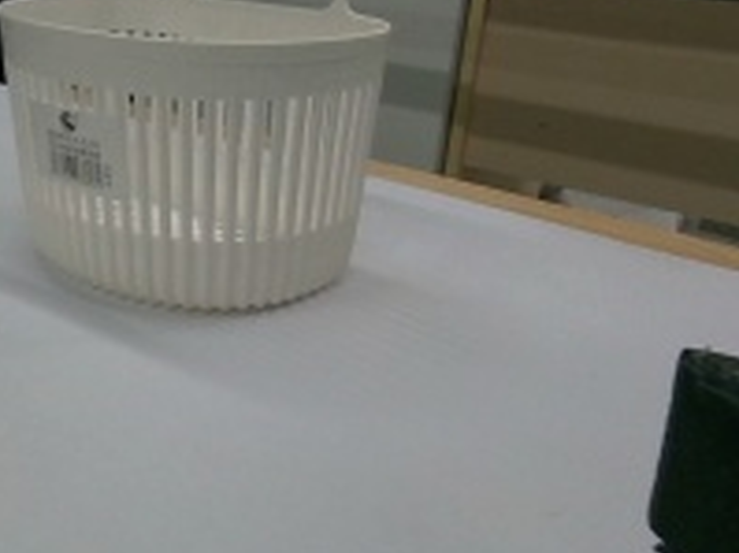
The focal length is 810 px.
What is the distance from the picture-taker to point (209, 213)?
0.946ft

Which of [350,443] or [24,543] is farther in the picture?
[350,443]

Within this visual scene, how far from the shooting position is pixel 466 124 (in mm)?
1561

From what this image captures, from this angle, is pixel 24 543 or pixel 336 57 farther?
pixel 336 57

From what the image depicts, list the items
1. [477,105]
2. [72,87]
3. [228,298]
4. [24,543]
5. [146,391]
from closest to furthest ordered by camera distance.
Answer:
[24,543], [146,391], [72,87], [228,298], [477,105]

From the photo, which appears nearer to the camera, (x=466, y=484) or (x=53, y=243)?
(x=466, y=484)

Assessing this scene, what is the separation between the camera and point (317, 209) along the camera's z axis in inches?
12.16

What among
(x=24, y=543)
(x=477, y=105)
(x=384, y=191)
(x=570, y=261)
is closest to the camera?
(x=24, y=543)

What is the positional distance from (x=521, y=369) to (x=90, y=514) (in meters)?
0.160

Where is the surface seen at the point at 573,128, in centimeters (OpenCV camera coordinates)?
(33.7, -25.0, 147.6)

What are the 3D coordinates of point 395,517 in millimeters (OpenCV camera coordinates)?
(6, 64, 213)

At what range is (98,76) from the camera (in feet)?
0.871

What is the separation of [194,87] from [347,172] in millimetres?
73

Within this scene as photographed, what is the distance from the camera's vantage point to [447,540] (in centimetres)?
20.8

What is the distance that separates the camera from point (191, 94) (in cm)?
26.6

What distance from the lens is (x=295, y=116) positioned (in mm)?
283

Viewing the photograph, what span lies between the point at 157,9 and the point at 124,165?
0.434 ft

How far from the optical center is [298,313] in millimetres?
314

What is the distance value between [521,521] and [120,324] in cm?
15.6

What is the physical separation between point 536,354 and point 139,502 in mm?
160

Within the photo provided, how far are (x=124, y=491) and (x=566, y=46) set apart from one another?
1353 millimetres

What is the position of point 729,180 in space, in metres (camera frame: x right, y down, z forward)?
(0.553, -0.148, 1.396)

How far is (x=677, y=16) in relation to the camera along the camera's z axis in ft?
4.397
